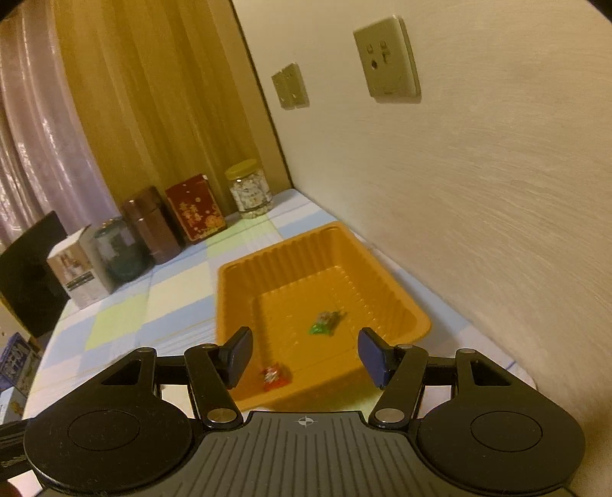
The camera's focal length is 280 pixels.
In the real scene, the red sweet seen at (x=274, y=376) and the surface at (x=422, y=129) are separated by 307 mm, point to point.
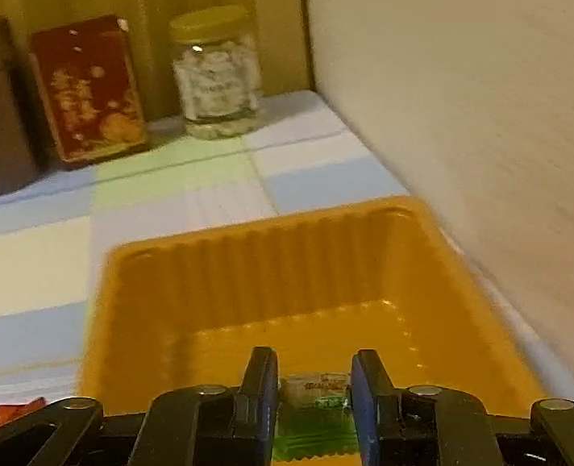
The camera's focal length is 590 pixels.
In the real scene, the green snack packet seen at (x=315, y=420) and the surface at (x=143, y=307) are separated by 276 mm, point to point.
